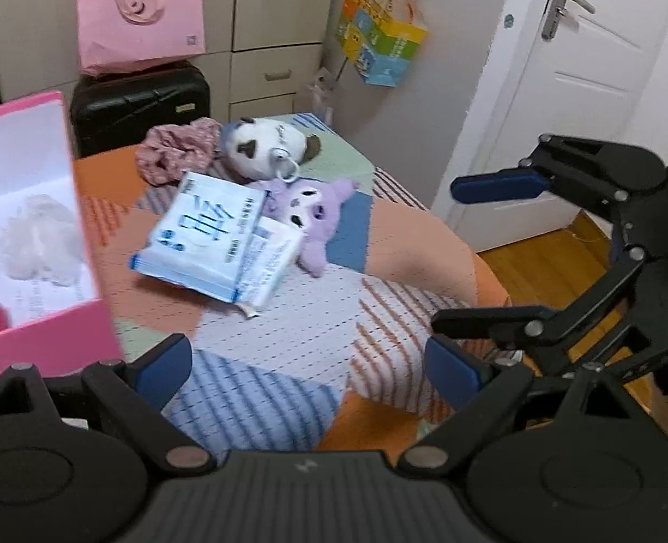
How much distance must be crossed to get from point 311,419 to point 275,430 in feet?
0.089

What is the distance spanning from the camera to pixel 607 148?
0.573ft

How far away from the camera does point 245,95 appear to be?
4.034ft

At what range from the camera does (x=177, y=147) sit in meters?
0.415

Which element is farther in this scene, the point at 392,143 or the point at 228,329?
the point at 392,143

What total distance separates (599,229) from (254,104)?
152.8 cm

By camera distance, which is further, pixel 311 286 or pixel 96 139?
pixel 96 139

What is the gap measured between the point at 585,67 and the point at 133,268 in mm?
1238

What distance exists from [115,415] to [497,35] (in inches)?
37.03

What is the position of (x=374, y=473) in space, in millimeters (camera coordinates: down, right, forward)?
(32, 7, 60)

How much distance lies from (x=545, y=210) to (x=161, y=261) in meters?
1.500

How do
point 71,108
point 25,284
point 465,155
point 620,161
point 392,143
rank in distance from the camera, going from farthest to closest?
point 392,143
point 465,155
point 71,108
point 25,284
point 620,161

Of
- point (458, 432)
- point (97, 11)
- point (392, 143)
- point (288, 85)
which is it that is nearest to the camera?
point (458, 432)

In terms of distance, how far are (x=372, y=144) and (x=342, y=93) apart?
0.225 meters

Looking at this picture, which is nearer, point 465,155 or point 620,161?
point 620,161

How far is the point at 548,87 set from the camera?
2.997 ft

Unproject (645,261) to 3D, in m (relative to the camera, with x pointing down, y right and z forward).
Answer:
(-0.001, 0.132, 0.135)

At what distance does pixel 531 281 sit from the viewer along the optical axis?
1368mm

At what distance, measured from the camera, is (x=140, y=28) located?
75.0 cm

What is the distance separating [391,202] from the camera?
1.501 feet

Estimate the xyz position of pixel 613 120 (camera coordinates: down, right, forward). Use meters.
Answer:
(-0.534, 1.054, 1.176)

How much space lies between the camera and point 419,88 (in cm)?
97.4

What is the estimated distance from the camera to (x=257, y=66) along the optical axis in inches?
46.12
